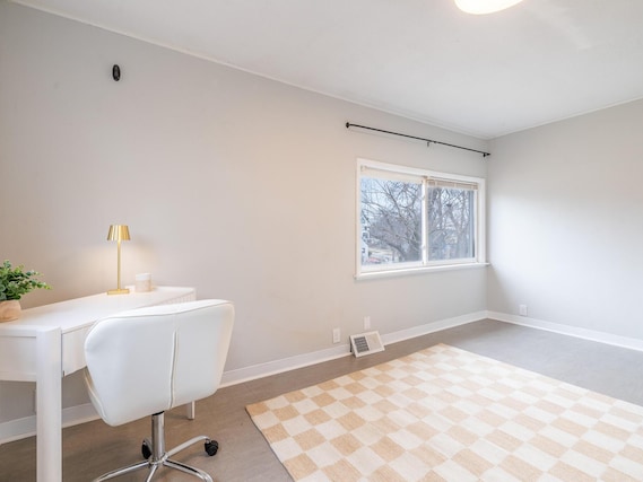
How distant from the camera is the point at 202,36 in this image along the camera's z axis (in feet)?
6.67

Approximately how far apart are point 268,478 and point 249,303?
4.08 ft

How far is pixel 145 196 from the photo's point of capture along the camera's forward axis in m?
2.05

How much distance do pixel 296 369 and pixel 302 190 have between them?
1.62 meters

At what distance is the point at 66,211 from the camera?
1.82 meters

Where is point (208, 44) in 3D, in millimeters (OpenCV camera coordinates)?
(-822, -1423, 2116)

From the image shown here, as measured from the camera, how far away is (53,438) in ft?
3.50

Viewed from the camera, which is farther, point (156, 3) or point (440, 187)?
point (440, 187)

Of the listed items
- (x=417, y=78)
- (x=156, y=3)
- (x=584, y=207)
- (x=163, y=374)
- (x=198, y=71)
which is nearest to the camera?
(x=163, y=374)

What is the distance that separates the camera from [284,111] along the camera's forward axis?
8.54ft

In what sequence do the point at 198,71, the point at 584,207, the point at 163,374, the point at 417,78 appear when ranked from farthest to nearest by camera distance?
the point at 584,207 > the point at 417,78 > the point at 198,71 > the point at 163,374

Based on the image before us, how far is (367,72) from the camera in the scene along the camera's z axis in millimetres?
2514

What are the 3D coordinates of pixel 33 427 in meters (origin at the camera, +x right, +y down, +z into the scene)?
(-1.70, 1.10, 1.71)

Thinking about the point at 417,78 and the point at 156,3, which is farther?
the point at 417,78

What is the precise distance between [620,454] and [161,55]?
3739mm

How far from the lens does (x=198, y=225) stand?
7.32ft

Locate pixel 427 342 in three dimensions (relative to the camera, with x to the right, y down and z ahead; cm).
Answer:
(117, 113, 329)

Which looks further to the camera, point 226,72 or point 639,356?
point 639,356

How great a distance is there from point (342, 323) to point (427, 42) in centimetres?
245

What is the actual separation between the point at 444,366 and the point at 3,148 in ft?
11.6

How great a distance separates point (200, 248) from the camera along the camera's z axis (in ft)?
7.36

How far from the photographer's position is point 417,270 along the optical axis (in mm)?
3493

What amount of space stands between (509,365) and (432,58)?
273 centimetres
